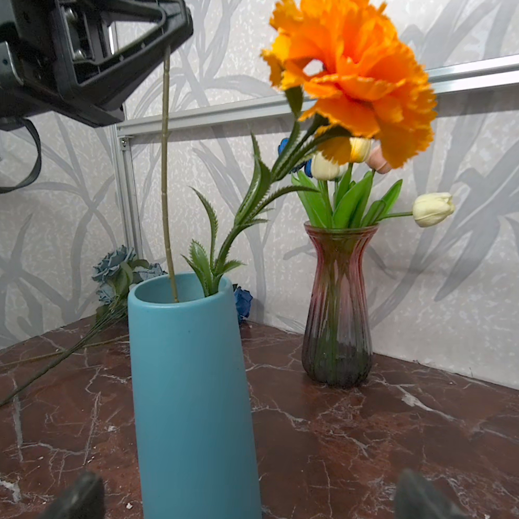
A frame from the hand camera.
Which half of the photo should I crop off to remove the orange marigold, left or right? right
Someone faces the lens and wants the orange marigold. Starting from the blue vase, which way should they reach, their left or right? left
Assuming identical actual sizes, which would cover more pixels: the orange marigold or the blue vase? the orange marigold
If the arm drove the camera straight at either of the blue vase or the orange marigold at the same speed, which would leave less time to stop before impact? the orange marigold
